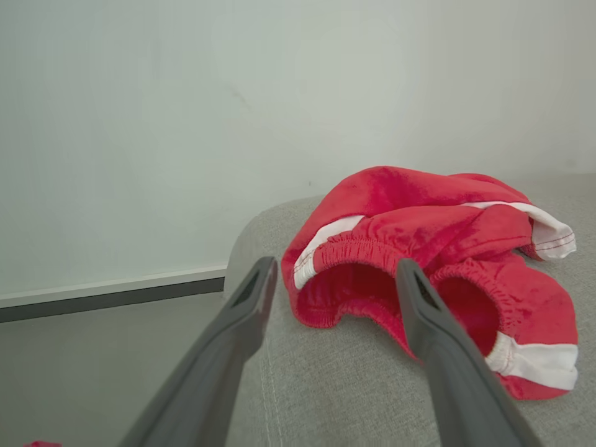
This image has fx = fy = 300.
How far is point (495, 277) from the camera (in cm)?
17.4
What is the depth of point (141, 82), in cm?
45.7
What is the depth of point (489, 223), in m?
0.199
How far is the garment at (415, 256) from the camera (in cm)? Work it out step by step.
Real size ≈ 18.0 cm
Endpoints: (308, 219), (573, 312)
Apparent size = sqrt((573 - 308)^2 + (312 - 219)^2) = 281 px
Distance from the camera = focal length * real size / apparent size = 300 * 18.0 / 281 = 19.2 cm
